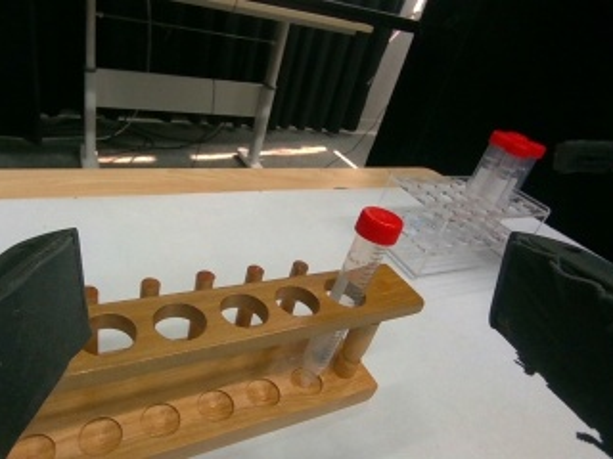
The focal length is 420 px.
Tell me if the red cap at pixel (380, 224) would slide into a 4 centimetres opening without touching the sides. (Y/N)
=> Y
